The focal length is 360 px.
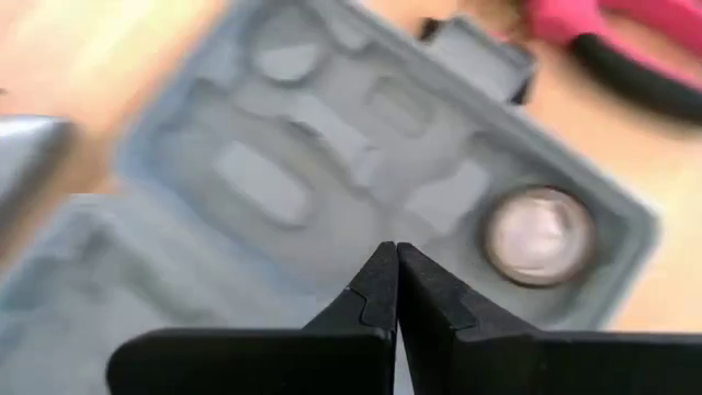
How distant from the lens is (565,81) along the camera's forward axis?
17.6cm

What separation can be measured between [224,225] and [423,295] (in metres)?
0.12

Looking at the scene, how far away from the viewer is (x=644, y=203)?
167 mm

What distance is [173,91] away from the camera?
17.5cm

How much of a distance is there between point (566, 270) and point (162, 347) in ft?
0.55

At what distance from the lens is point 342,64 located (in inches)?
6.99

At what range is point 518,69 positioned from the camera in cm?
16.4

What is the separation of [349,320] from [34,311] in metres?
0.18

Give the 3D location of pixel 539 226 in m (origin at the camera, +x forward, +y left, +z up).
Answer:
(0.161, -0.084, -0.012)

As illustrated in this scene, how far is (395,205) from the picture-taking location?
0.17m

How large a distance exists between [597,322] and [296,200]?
0.473 feet

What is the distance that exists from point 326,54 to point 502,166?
103mm

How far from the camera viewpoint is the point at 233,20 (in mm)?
180

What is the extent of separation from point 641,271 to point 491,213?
0.243 ft

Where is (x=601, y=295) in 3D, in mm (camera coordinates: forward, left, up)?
(158, -111, -43)

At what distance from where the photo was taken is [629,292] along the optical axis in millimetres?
161

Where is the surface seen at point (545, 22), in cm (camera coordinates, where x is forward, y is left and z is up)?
(16.6, -9.1, 8.4)

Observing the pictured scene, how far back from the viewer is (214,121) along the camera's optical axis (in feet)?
0.57
